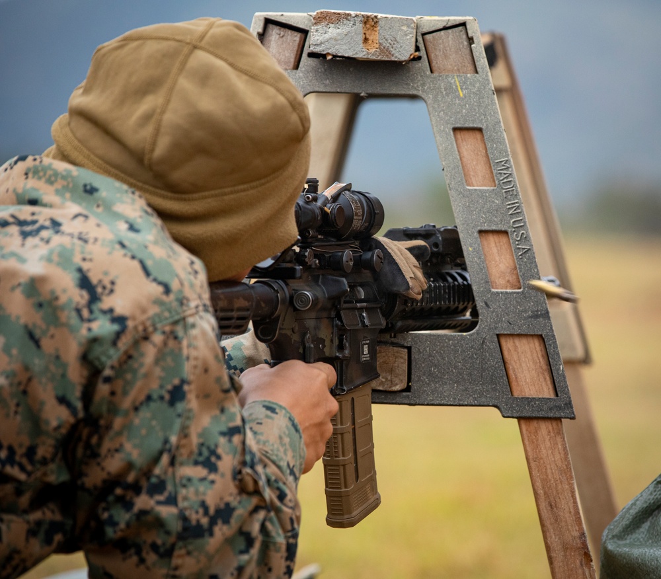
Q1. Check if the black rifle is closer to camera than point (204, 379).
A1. nope

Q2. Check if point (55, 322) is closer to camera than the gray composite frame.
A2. yep

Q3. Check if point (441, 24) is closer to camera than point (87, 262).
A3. nope

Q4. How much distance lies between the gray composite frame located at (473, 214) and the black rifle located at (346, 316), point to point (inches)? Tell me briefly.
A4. 6.4 inches

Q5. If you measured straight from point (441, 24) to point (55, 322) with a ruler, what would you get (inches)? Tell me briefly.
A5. 21.0 inches or so.

